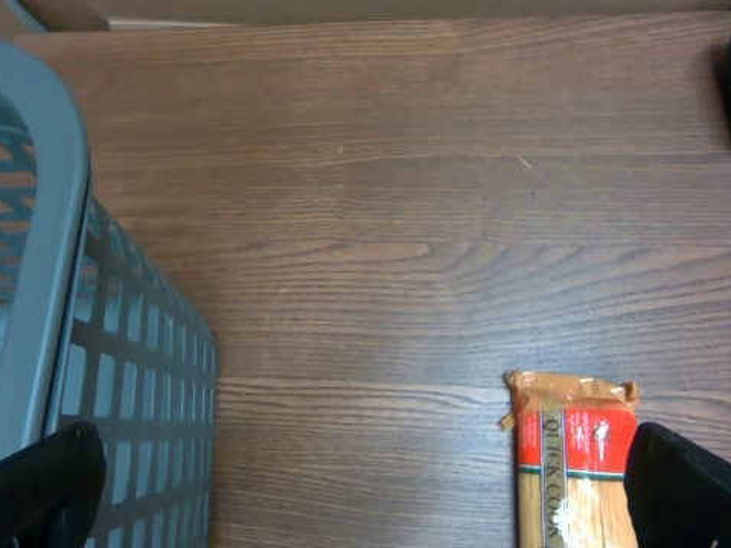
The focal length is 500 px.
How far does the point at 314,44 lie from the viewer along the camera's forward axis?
523mm

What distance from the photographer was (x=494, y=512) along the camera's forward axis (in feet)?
1.223

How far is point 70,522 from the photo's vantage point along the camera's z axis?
0.070 m

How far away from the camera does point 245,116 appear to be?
50.2 centimetres

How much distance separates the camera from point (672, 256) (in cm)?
42.1

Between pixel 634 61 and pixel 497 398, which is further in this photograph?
pixel 634 61

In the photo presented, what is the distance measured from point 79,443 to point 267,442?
0.343 metres

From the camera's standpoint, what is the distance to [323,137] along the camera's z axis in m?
0.486

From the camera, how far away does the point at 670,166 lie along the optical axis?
0.447 meters

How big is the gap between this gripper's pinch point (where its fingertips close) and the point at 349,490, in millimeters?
321

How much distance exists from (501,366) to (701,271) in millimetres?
187

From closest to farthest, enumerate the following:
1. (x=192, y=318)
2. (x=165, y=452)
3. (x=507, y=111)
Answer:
1. (x=165, y=452)
2. (x=192, y=318)
3. (x=507, y=111)

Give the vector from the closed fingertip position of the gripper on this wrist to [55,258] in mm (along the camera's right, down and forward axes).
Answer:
(-97, -39, 60)

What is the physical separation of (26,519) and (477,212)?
42.2cm

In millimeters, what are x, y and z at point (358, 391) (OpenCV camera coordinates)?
(-6, 97, 408)

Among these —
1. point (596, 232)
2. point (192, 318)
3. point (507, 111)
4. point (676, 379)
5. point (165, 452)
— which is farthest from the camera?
point (507, 111)

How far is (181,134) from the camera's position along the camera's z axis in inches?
19.75

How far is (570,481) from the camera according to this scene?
34.5 cm

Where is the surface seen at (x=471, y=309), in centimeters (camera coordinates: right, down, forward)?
(9.0, 3.0, 42.1)

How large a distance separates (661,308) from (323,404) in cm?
29.0

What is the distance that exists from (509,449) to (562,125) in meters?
0.299

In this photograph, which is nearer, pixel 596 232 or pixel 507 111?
pixel 596 232

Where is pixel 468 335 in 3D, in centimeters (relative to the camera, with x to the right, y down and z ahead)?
(8.6, 5.2, 41.5)

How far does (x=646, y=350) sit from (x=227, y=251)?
1.208 ft

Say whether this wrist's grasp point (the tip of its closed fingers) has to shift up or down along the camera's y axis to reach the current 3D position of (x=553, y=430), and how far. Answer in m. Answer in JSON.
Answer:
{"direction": "down", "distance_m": 0.079}

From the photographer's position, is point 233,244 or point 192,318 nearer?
point 192,318

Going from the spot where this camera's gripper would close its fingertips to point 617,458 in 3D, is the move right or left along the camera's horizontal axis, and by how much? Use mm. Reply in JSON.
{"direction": "right", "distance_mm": 45}
